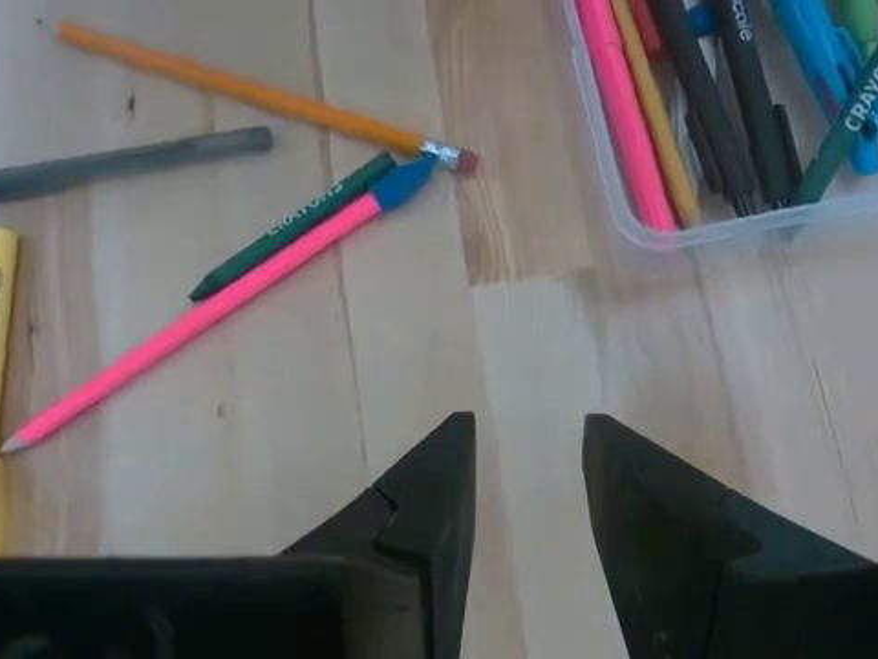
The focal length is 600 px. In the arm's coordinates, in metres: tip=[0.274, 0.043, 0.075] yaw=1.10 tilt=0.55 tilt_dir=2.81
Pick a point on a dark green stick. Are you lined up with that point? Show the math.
Dark green stick: at (869, 92)
Going straight down, the gripper lands at: (529, 439)
Gap right in the picture ≈ 0.110 m
Gap up in the picture ≈ 0.110 m
Picture right, in the arm's axes = (cos(yaw), sin(yaw)) = (cos(1.10), sin(1.10)) = (0.454, 0.891)
Picture up, in the arm's axes = (-sin(yaw), cos(yaw)) = (-0.891, 0.454)
Move = gap right × picture right + gap up × picture up = 0.110 × (0.454, 0.891) + 0.110 × (-0.891, 0.454) = (-0.048, 0.148) m
Target = tip + move = (0.274, 0.043) + (-0.048, 0.148) = (0.226, 0.191) m
Distance to move = √((-0.048)² + 0.148²) = 0.156 m
Lined up (within 0.02 m)? 0.156 ≥ 0.02, so no
